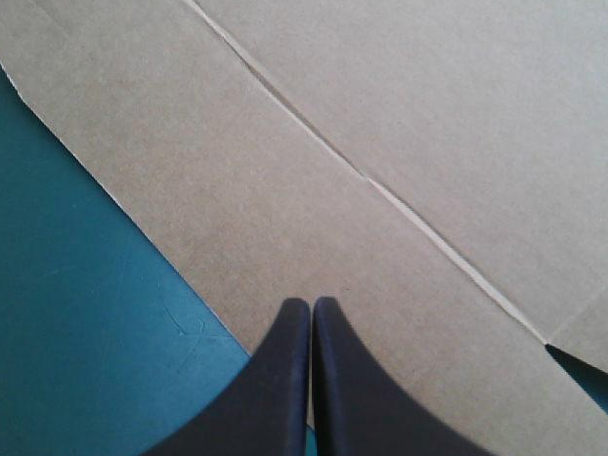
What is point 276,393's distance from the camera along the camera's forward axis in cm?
7.9

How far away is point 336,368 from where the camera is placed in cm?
8.7

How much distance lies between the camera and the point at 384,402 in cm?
7.6

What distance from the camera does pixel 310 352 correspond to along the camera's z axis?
10.2 centimetres

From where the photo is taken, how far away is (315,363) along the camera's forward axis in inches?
4.03

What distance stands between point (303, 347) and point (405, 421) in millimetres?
29

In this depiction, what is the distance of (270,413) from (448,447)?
0.082 feet

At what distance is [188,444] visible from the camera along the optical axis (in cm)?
6.4

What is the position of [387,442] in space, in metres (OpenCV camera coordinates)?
(0.011, 0.028, 0.064)

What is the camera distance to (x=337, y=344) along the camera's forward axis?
0.095m

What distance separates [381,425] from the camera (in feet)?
0.228

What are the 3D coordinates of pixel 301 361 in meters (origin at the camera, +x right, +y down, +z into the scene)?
(0.000, 0.025, 0.090)

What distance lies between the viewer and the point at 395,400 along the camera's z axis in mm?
77

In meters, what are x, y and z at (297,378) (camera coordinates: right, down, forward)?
(-0.001, 0.026, 0.084)
